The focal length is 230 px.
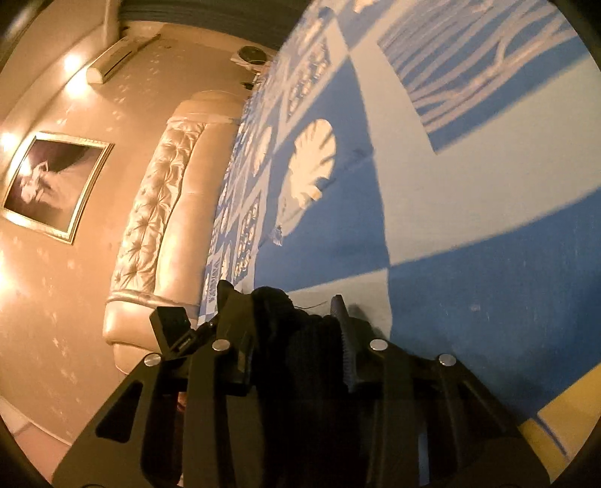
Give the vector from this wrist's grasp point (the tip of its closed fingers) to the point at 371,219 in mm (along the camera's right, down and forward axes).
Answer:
(40, -50, 1)

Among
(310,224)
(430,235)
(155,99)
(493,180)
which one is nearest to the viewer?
(493,180)

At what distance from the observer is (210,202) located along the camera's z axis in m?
1.225

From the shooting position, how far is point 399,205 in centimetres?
11.1

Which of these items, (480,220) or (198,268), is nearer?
(480,220)

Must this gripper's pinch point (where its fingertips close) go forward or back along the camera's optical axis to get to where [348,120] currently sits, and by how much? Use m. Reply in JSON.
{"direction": "forward", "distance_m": 0.047}

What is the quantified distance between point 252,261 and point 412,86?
1.034 feet

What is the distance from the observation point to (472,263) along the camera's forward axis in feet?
0.228

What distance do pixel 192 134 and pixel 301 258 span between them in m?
1.564

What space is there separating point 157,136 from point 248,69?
50.08 inches

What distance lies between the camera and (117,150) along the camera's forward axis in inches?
51.89

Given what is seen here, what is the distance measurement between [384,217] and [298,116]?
277 millimetres

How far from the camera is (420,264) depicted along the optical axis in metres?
0.093

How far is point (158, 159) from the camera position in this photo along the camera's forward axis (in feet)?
4.130

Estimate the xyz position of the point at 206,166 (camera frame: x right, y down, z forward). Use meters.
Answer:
(-0.577, -0.466, 1.279)

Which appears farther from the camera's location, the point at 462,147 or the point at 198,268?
the point at 198,268

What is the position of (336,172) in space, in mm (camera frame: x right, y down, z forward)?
(29, -56, 178)

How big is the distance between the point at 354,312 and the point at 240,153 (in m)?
1.020

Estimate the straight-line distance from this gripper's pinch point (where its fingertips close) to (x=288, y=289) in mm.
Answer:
84

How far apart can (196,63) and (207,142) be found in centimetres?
155.7

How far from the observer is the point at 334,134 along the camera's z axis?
196 millimetres

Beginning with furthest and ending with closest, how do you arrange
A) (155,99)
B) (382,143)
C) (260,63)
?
1. (260,63)
2. (155,99)
3. (382,143)

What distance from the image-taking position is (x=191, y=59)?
1810 mm

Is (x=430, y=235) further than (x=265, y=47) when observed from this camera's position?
No

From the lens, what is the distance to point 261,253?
317mm

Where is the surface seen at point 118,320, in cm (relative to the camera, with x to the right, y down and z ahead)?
(-96.2, 41.0, 88.7)

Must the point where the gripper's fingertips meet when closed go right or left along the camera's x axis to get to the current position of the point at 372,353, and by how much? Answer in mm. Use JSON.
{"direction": "right", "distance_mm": 25}
